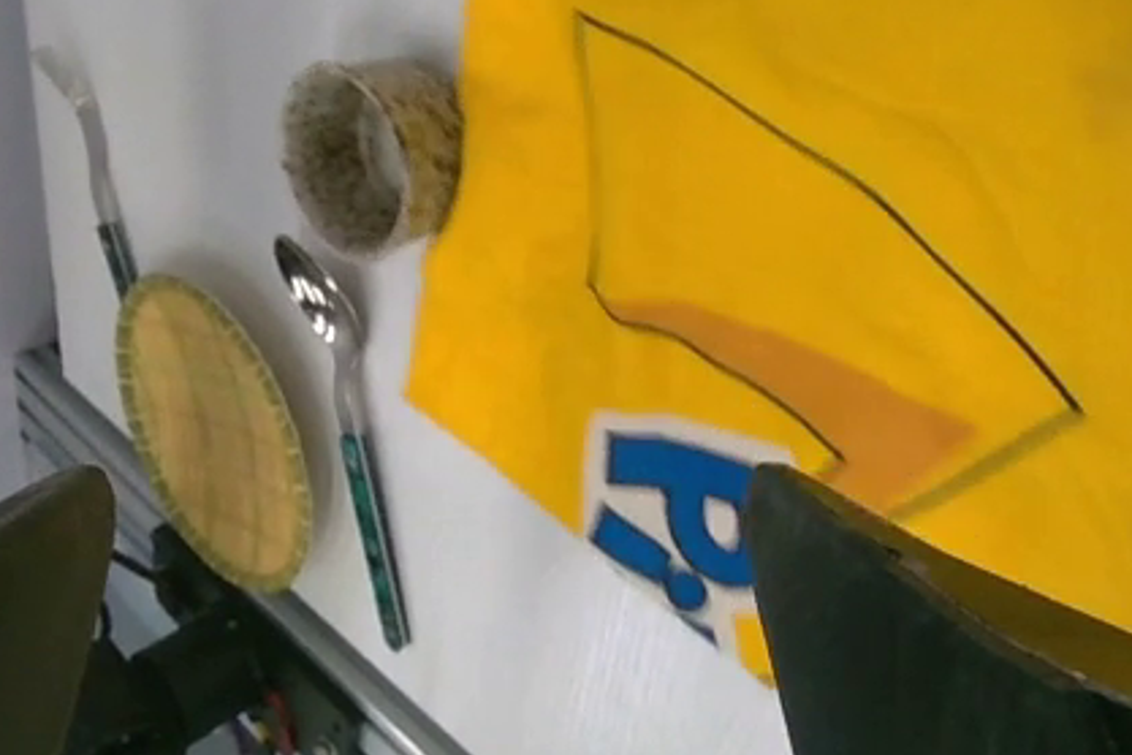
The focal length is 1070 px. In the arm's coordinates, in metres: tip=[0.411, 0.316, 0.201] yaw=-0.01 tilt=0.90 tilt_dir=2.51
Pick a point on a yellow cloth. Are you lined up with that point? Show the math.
Yellow cloth: at (897, 14)
Going straight down, the gripper lands at: (942, 223)
Error right in the image ≈ -0.019 m
Error up in the image ≈ 0.049 m
Image right, in the arm's axes = (cos(yaw), sin(yaw)) = (cos(-0.01), sin(-0.01)) = (1.000, -0.010)
Image up, in the arm's axes = (-sin(yaw), cos(yaw)) = (0.010, 1.000)
Move = error right × image right + error up × image up = -0.019 × (1.000, -0.010) + 0.049 × (0.010, 1.000) = (-0.019, 0.049) m
Goal = tip + move = (0.411, 0.316) + (-0.019, 0.049) = (0.392, 0.365) m
Distance to move = √((-0.019)² + 0.049²) = 0.053 m
Lined up (within 0.02 m)? 0.053 ≥ 0.02, so no
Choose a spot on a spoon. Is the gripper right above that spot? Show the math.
Spoon: at (329, 313)
Going straight down, the gripper lands at: (942, 223)
Error right in the image ≈ -0.246 m
Error up in the image ≈ -0.095 m
Image right, in the arm's axes = (cos(yaw), sin(yaw)) = (cos(-0.01), sin(-0.01)) = (1.000, -0.010)
Image up, in the arm's axes = (-sin(yaw), cos(yaw)) = (0.010, 1.000)
Move = error right × image right + error up × image up = -0.246 × (1.000, -0.010) + (-0.095) × (0.010, 1.000) = (-0.247, -0.093) m
Goal = tip + move = (0.411, 0.316) + (-0.247, -0.093) = (0.164, 0.223) m
Distance to move = √((-0.247)² + (-0.093)²) = 0.264 m
Lined up (within 0.02 m)? 0.264 ≥ 0.02, so no
